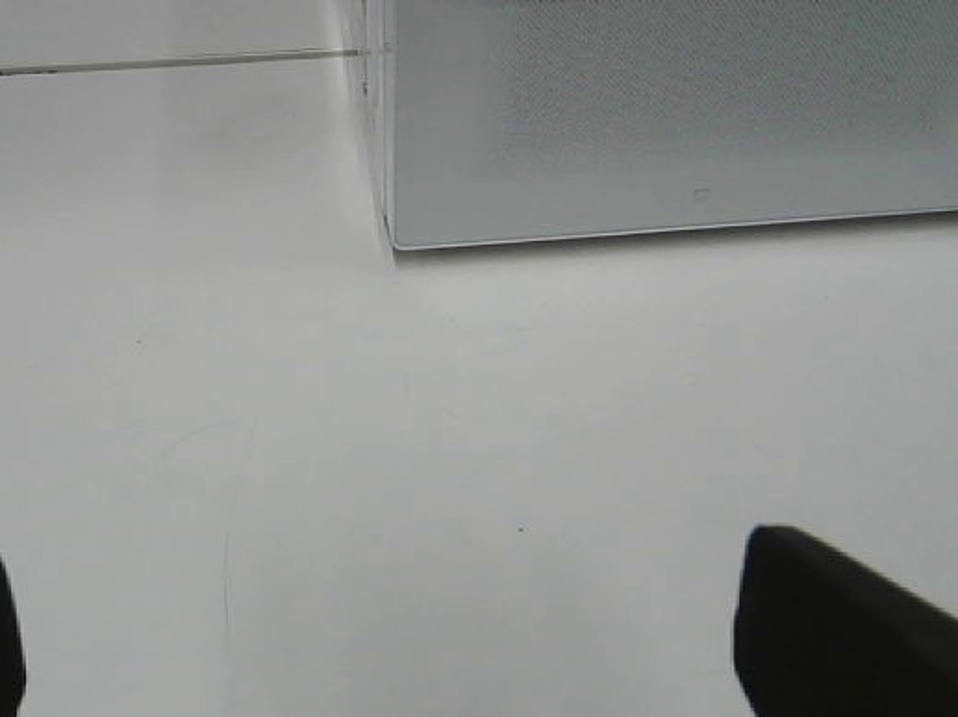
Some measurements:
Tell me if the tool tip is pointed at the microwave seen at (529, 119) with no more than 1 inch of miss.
No
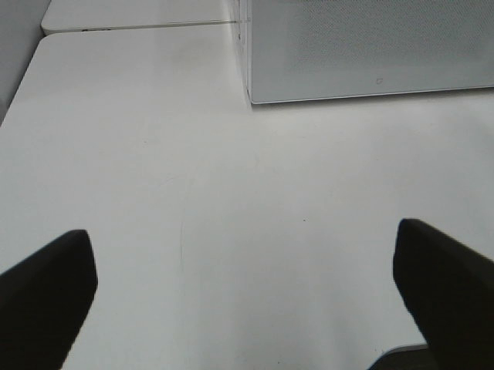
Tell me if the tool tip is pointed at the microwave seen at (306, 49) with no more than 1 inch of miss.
No
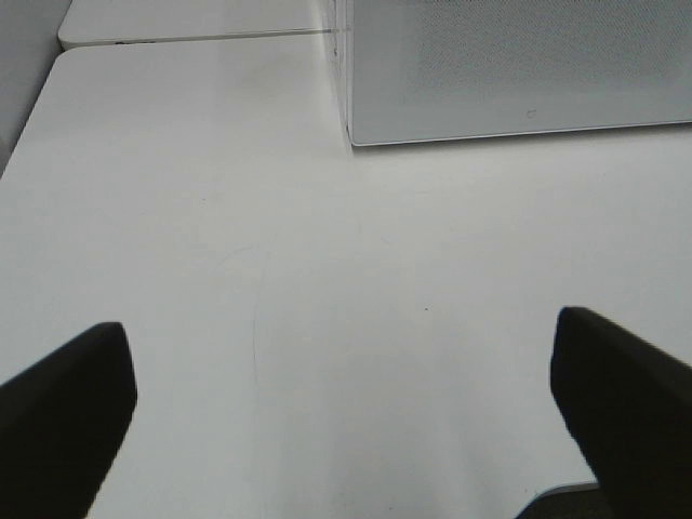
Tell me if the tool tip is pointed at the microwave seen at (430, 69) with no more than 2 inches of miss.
No
